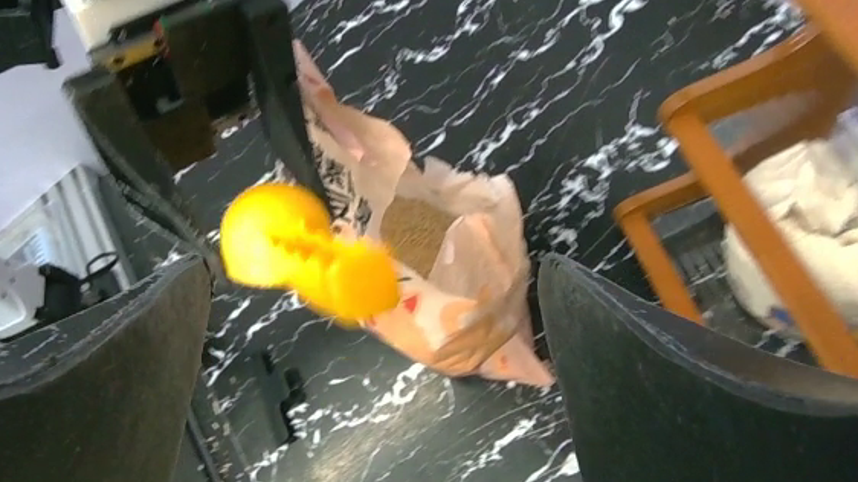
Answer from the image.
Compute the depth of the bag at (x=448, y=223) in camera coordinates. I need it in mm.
Roughly 411 mm
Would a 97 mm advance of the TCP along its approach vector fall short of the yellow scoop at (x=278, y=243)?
No
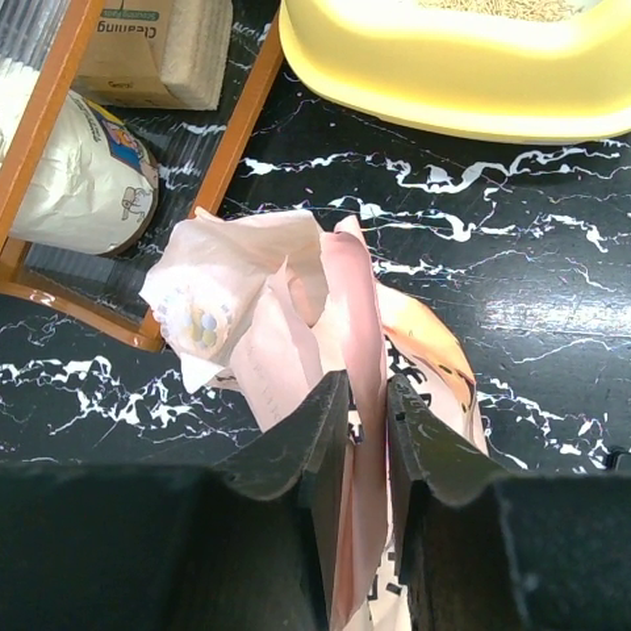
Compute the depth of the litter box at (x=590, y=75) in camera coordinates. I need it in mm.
Roughly 280 mm
